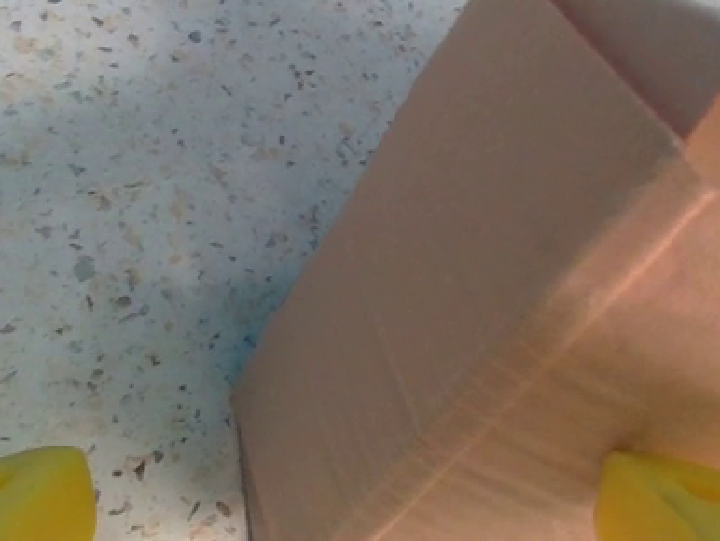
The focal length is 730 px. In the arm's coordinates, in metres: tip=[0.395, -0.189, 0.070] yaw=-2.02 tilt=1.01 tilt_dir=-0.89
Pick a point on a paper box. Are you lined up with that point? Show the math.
Paper box: at (484, 334)
Spot straight below the gripper: (173, 499)
Gap right in the image ≈ 0.003 m
Gap up in the image ≈ 0.015 m
Image right, in the arm's axes = (cos(yaw), sin(yaw)) = (cos(-2.02), sin(-2.02)) = (-0.434, -0.901)
Image up, in the arm's axes = (-sin(yaw), cos(yaw)) = (0.901, -0.434)
Move = gap right × image right + gap up × image up = 0.003 × (-0.434, -0.901) + 0.015 × (0.901, -0.434) = (0.012, -0.009) m
New position = tip + move = (0.395, -0.189) + (0.012, -0.009) = (0.407, -0.198) m
Distance to move = √(0.012² + (-0.009)²) = 0.015 m
Lined up (within 0.02 m)? 0.015 < 0.02, so yes
